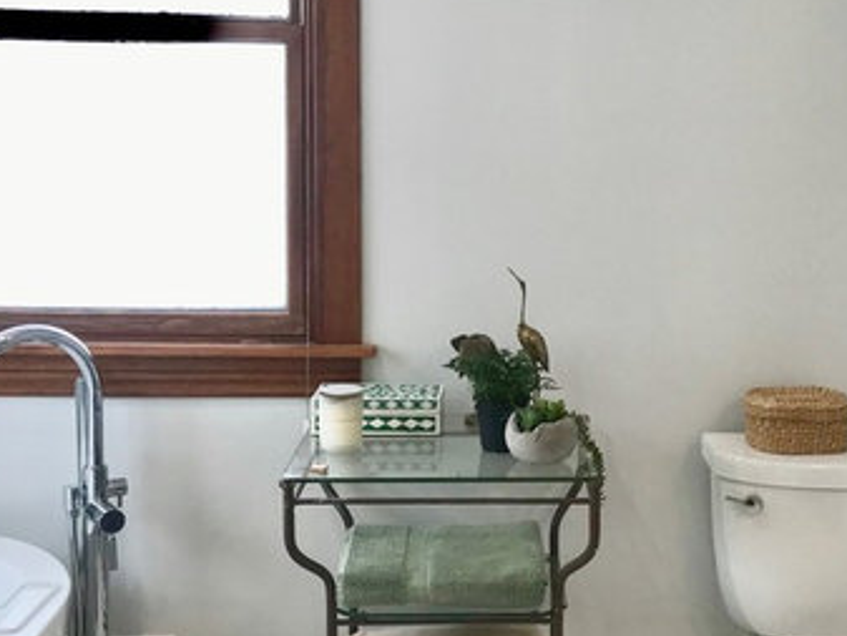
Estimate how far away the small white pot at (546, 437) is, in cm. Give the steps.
Edge pixels: (505, 439), (578, 439)
True span ≈ 12.8 cm
Span in pixels = 578 - 505 = 73 px
Focal length ≈ 1270 px
Depth = focal length · true span / span in pixels = 1270 · 12.8 / 73 = 222.7 cm
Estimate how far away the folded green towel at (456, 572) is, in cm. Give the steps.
Edge pixels: (339, 571), (547, 567)
True span ≈ 35.4 cm
Span in pixels = √((547 - 339)² + (571 - 567)²) = 208 px
Depth = focal length · true span / span in pixels = 1270 · 35.4 / 208 = 216.1 cm
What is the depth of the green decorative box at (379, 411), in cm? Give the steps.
Edge pixels: (308, 410), (443, 414)
True span ≈ 24.8 cm
Span in pixels = √((443 - 308)² + (414 - 410)²) = 135 px
Depth = focal length · true span / span in pixels = 1270 · 24.8 / 135 = 233.3 cm
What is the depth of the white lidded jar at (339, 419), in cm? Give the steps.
Edge pixels: (338, 383), (338, 454)
True span ≈ 12.5 cm
Span in pixels = 454 - 383 = 71 px
Depth = focal length · true span / span in pixels = 1270 · 12.5 / 71 = 223.6 cm
